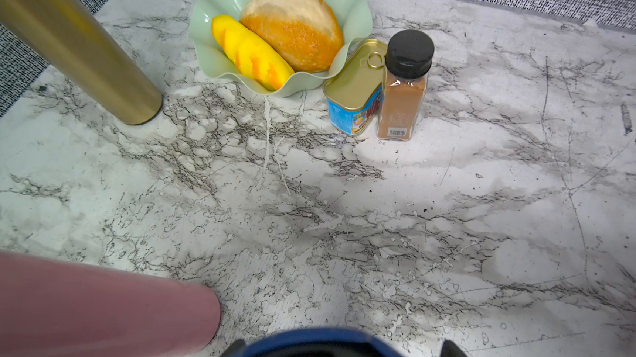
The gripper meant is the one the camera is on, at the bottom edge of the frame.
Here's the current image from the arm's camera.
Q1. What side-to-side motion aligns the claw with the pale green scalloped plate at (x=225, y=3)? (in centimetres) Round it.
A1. Probably 15 centimetres left.

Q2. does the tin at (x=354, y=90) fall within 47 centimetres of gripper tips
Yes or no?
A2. yes

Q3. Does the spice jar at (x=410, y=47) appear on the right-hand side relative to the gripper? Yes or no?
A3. yes

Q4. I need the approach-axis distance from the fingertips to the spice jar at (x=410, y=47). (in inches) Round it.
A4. That'd be 8 inches.

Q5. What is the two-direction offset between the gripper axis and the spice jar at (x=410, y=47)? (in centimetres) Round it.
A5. It's 6 centimetres right and 11 centimetres up.

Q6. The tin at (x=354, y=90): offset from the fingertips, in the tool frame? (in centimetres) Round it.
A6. The gripper should go 2 centimetres right, 8 centimetres up and 24 centimetres forward.

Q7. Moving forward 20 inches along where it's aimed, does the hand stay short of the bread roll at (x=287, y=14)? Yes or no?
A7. no

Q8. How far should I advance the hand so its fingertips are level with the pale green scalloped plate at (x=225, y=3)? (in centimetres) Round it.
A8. 35 centimetres along the approach axis.

